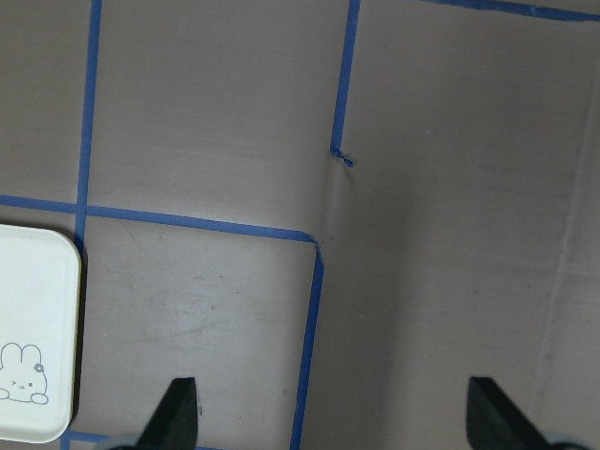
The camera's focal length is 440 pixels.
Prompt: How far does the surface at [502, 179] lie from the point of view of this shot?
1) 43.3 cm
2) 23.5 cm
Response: 1) 43.3 cm

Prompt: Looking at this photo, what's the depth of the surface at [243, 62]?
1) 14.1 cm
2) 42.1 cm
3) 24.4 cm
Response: 2) 42.1 cm

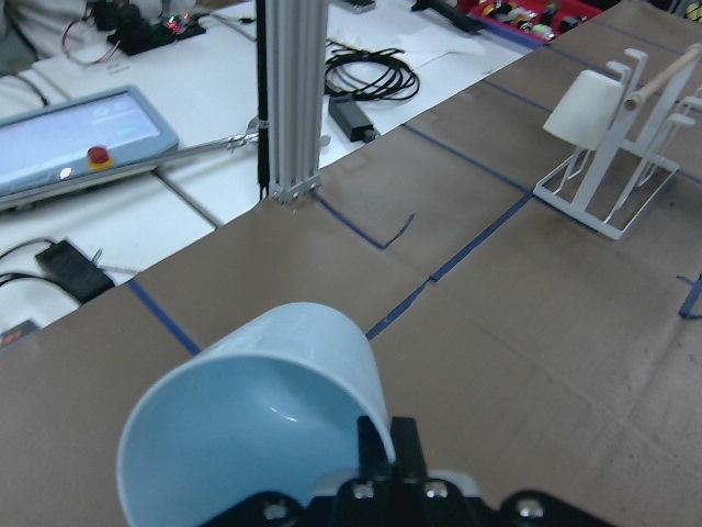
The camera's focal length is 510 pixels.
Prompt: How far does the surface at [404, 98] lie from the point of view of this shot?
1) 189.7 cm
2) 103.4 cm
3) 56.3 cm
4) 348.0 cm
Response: 2) 103.4 cm

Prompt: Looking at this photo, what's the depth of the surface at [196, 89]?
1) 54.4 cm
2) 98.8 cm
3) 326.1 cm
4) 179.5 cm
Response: 2) 98.8 cm

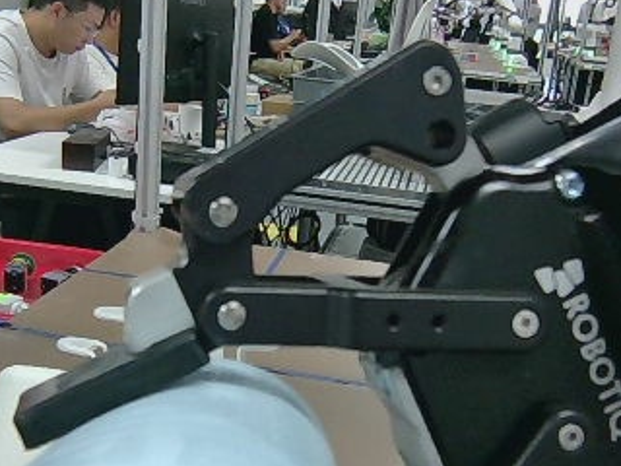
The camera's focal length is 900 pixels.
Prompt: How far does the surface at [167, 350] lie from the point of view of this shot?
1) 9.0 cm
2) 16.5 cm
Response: 2) 16.5 cm

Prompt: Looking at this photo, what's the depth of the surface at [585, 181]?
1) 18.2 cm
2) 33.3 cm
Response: 1) 18.2 cm

